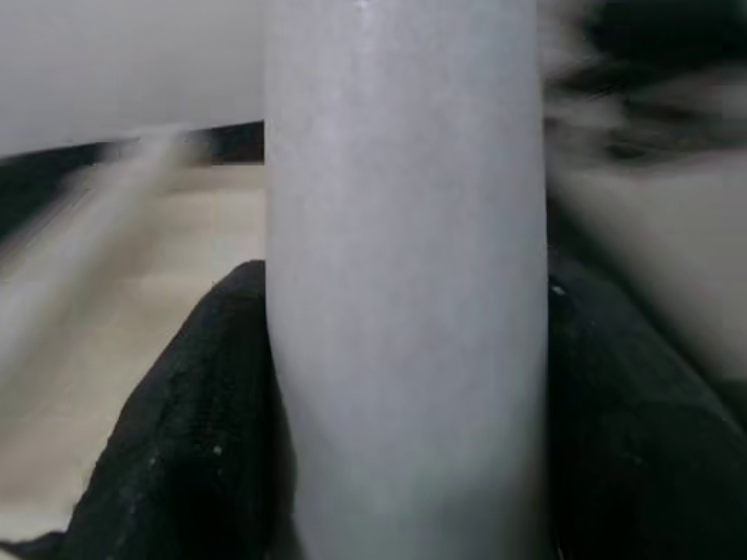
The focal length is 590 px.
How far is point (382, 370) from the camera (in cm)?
6.0
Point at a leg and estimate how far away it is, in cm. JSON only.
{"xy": [402, 212], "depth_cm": 6.0}
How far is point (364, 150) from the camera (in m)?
0.06
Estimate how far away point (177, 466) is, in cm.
5.6
